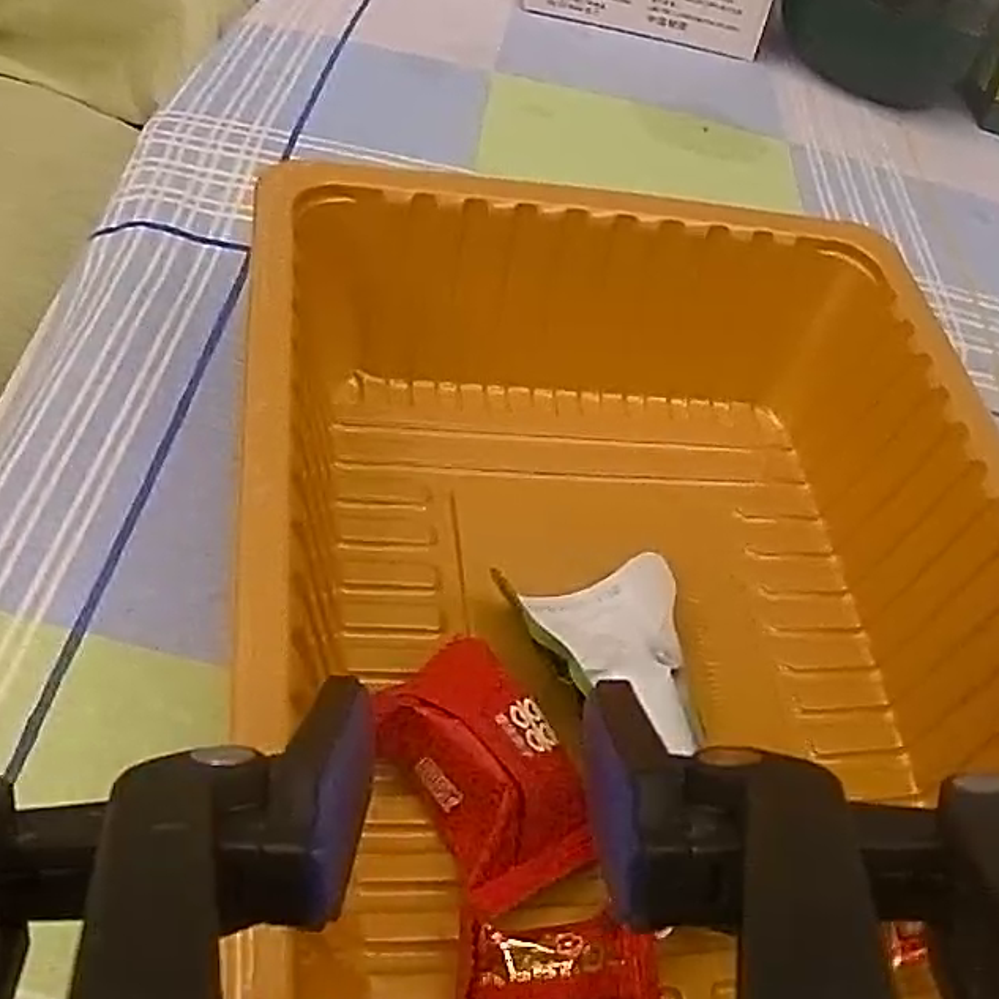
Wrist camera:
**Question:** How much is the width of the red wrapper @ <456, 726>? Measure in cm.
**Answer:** 3.4 centimeters.

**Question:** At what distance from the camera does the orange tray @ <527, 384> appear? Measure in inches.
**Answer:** 15.4 inches.

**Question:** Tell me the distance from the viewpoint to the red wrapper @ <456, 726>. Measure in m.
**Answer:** 0.265 meters.

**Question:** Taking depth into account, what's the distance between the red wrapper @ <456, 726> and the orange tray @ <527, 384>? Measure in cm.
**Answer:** 15.3 centimeters.

